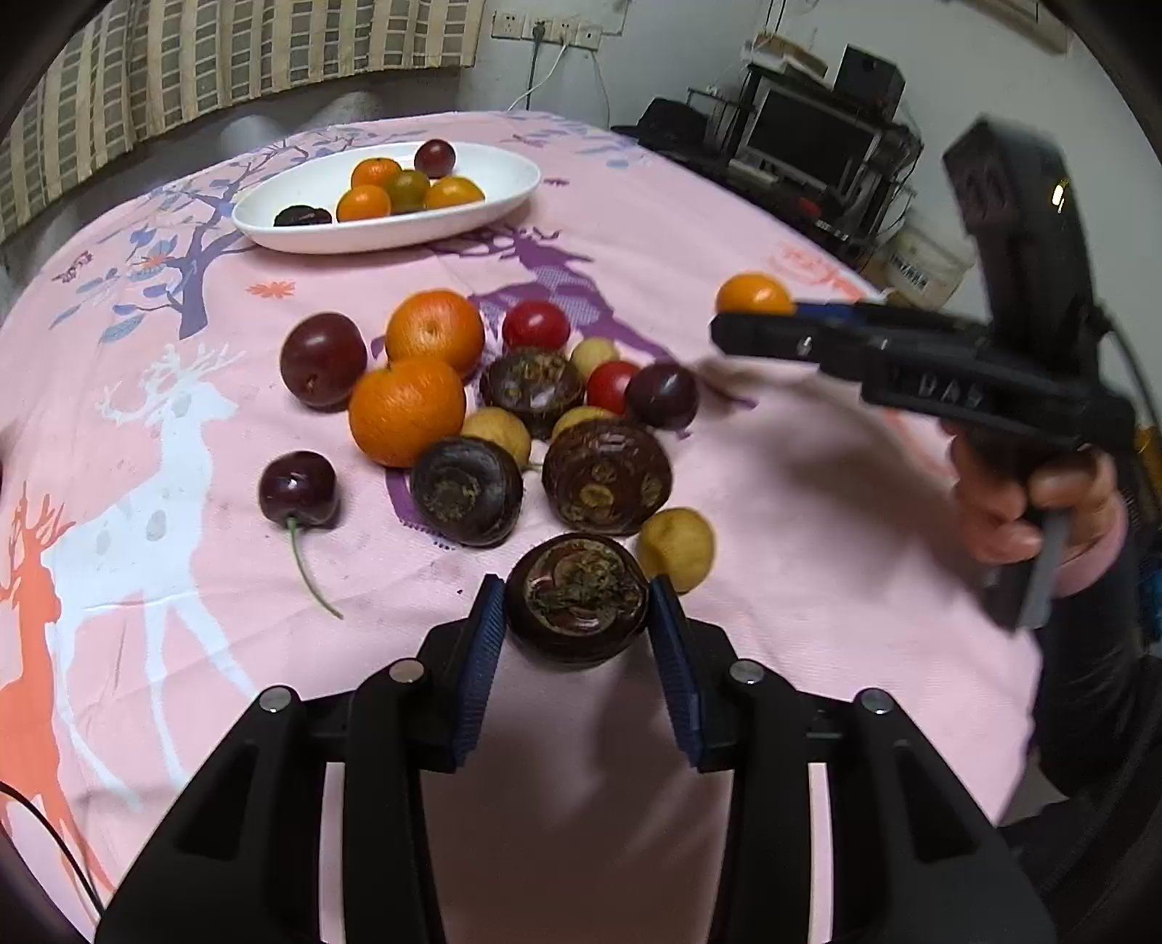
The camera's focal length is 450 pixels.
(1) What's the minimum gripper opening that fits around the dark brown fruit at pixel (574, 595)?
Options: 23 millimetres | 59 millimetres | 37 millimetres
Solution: 37 millimetres
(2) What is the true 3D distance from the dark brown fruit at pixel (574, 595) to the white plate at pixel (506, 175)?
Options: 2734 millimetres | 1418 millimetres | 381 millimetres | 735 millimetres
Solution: 381 millimetres
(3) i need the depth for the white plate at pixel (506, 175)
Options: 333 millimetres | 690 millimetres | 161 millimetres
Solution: 333 millimetres
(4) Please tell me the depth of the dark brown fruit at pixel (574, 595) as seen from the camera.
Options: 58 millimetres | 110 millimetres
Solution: 110 millimetres
